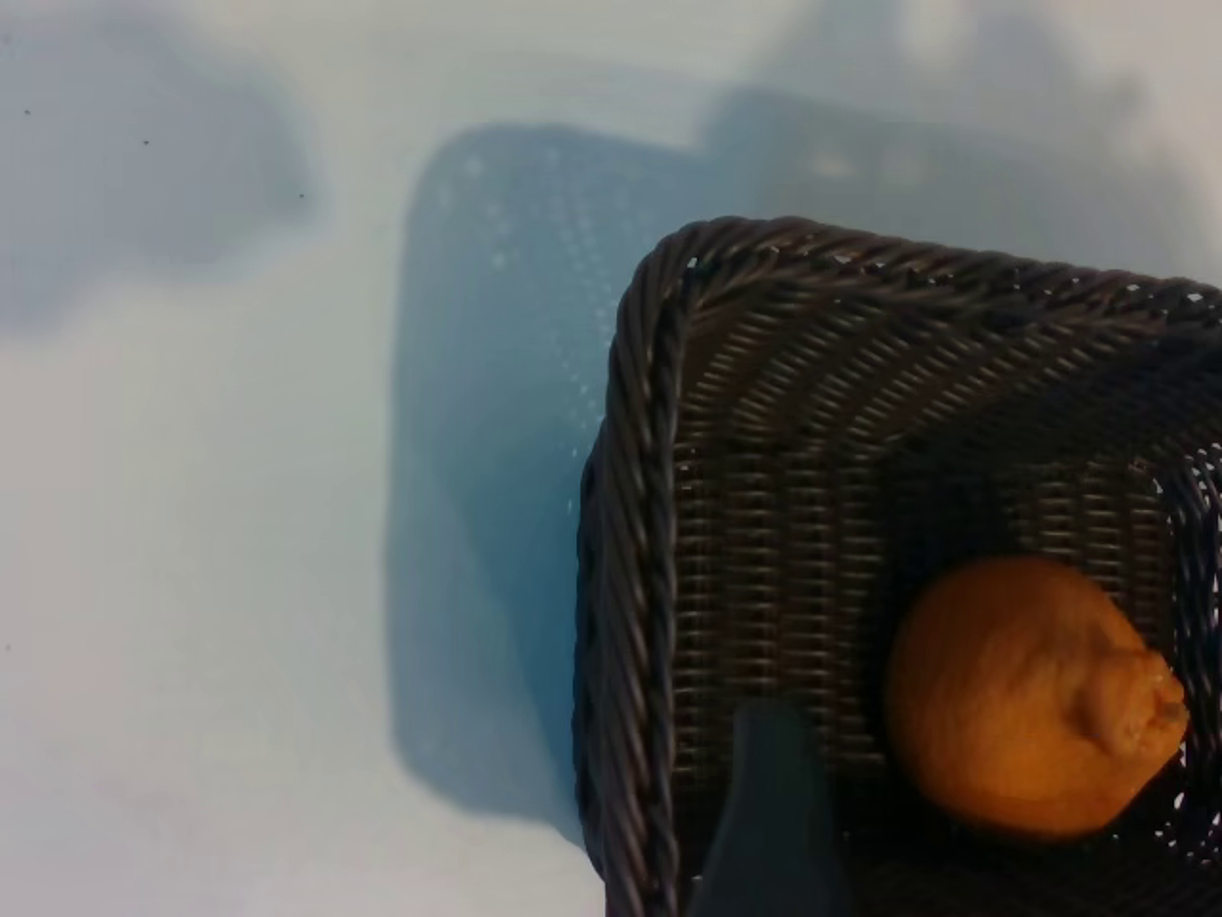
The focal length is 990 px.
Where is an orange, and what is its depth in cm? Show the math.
Position in the image: (1032, 698)
Edges: (926, 799), (1118, 607)
Span in the image = sqrt((1118 - 926)^2 + (799 - 607)^2) = 272 px
Real span ≈ 8.0 cm
Distance from the camera = focal length * real span / span in the image = 990 * 8.0 / 272 = 29.1 cm
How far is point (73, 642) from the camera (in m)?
0.244
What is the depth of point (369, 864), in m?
0.264
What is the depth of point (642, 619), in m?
0.213
